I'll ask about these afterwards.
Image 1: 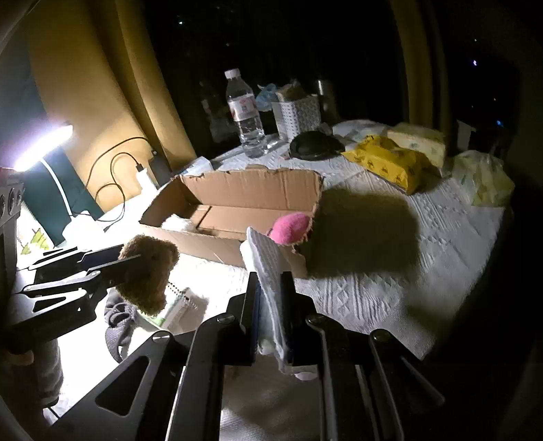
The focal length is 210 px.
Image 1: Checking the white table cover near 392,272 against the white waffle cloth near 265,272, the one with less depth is the white waffle cloth.
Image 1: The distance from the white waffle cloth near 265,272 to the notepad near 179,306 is 6.4 in.
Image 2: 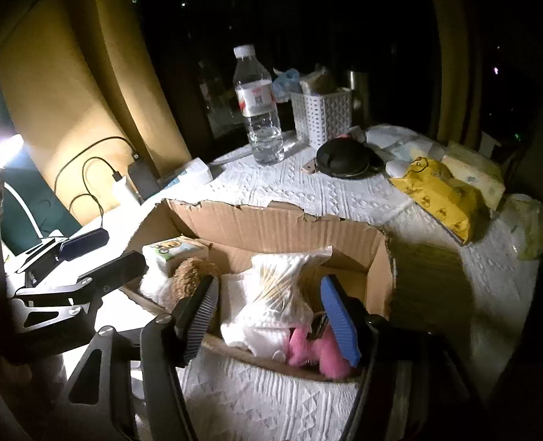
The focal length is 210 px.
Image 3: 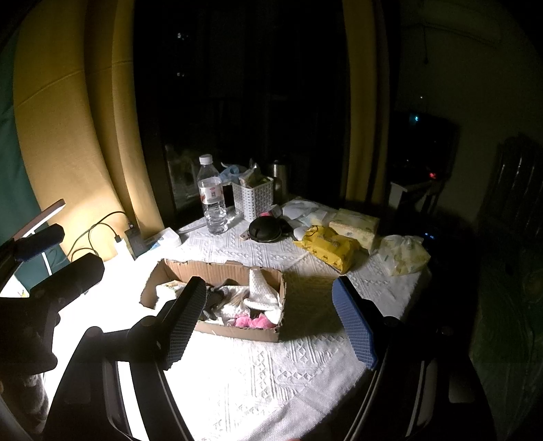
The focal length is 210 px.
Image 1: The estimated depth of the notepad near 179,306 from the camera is 8.5 in.
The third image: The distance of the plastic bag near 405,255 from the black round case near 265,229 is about 14.3 in.
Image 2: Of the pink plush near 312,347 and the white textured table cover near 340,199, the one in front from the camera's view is the pink plush.
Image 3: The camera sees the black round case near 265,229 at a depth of 21.6 in.
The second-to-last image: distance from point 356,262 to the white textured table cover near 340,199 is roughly 4.7 in
